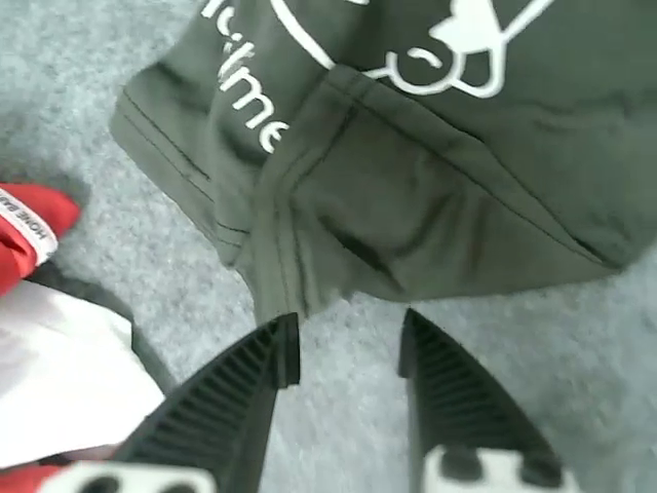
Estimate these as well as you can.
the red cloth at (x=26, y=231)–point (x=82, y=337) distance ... 5.2 centimeters
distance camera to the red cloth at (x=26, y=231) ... 18.4 centimeters
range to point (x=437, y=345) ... 11.4 centimeters
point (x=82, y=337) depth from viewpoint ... 20.5 centimeters
